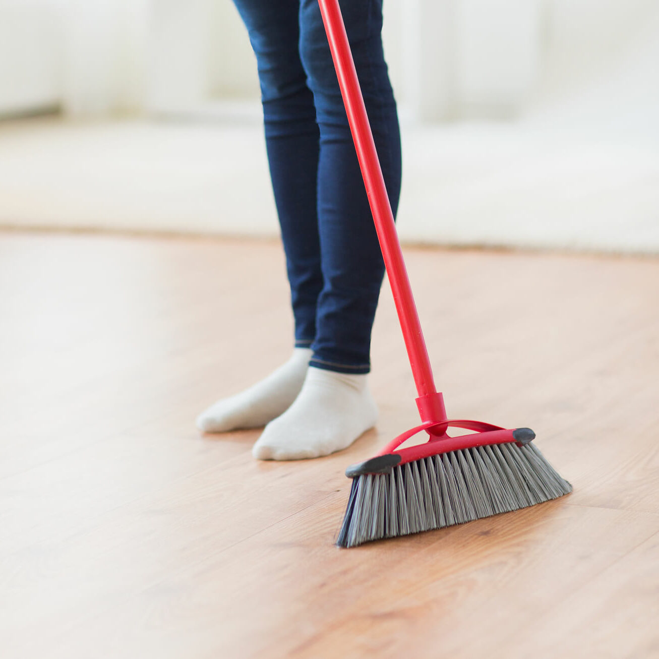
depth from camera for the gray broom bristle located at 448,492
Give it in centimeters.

roughly 206.6 cm

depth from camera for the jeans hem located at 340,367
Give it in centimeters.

roughly 239.6 cm

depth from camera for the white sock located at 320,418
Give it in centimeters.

roughly 236.7 cm

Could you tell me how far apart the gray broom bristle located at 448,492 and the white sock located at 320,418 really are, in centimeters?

roughly 35.8 cm

